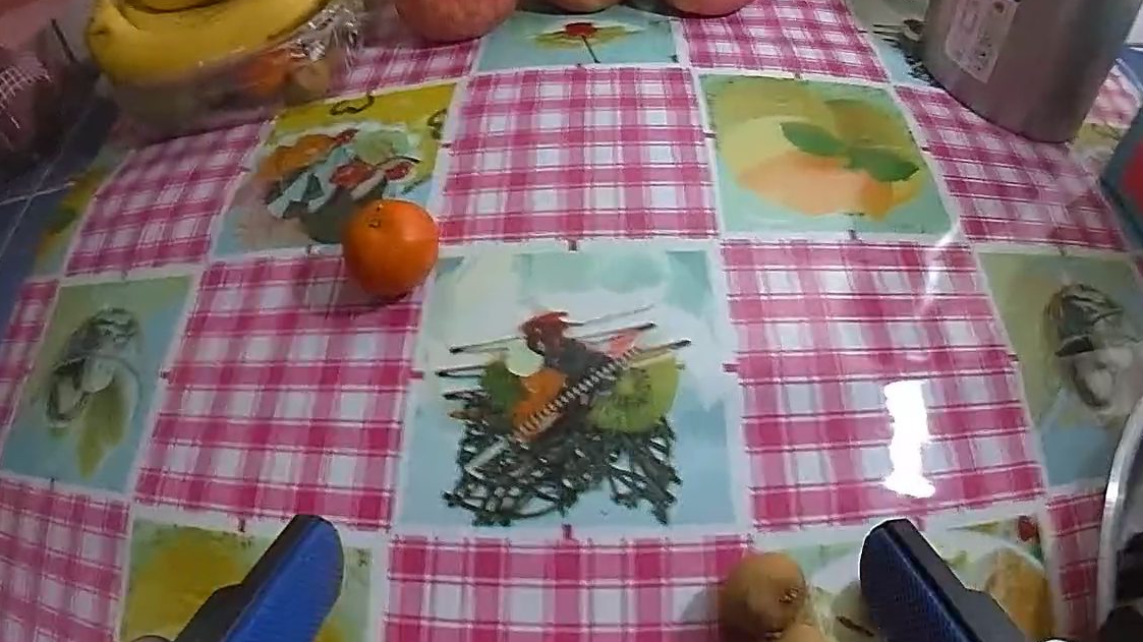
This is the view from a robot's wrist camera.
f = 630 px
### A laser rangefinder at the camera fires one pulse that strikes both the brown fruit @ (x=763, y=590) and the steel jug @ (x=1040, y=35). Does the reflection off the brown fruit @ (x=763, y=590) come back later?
no

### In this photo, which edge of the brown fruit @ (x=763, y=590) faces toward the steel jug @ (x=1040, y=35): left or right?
right

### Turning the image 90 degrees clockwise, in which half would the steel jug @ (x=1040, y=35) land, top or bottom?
bottom

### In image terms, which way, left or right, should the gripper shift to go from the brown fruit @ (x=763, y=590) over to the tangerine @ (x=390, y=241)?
left

